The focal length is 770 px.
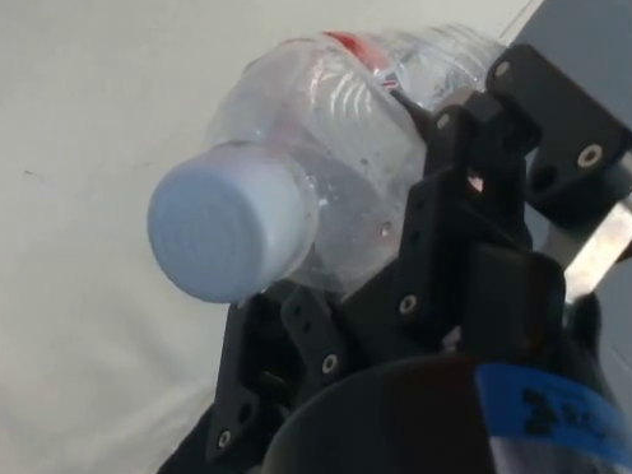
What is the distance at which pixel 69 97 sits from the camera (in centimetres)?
41.2

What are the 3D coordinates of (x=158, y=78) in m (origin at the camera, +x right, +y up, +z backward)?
(-0.089, 0.090, -0.440)

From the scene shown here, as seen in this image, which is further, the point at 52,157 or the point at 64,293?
the point at 64,293

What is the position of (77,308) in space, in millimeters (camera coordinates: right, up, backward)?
(-177, -53, -567)

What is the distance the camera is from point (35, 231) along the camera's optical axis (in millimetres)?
476

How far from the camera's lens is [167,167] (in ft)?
1.65

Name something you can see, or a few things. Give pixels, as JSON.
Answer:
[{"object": "pale cap", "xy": [232, 221]}]

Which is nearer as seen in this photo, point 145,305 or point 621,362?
point 145,305

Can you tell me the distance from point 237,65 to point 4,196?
0.513 feet

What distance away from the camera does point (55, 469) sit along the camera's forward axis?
0.76 m

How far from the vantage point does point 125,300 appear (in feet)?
1.95

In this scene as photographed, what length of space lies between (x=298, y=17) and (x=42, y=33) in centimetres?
15.8

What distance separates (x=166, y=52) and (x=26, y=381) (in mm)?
313

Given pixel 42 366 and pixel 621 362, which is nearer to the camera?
pixel 42 366

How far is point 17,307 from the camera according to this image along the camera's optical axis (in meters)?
0.52

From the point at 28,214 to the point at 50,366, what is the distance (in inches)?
7.38

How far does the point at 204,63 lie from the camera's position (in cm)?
45.1

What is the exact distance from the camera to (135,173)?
49.0 centimetres
